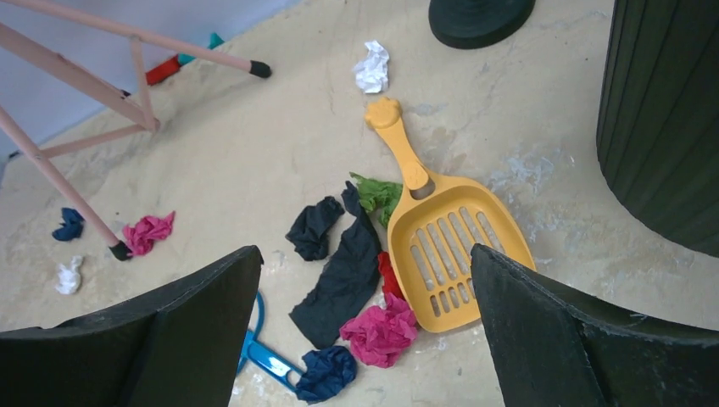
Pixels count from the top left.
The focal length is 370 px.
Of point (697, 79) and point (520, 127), point (520, 127) is lower.
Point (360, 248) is 2cm above the floor.
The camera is 32cm above the floor.
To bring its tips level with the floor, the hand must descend 19cm.
